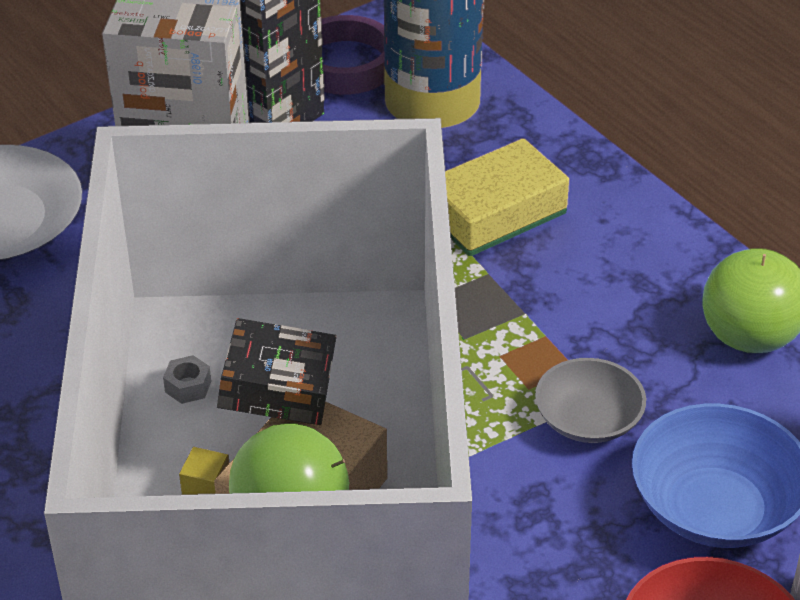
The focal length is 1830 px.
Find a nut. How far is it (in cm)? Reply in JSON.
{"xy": [187, 371], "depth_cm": 142.5}
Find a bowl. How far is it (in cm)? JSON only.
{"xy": [590, 399], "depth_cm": 141.0}
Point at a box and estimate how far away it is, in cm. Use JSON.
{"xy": [277, 371], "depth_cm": 130.8}
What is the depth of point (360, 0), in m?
2.891
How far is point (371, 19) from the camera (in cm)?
174.6
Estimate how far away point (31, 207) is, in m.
1.578
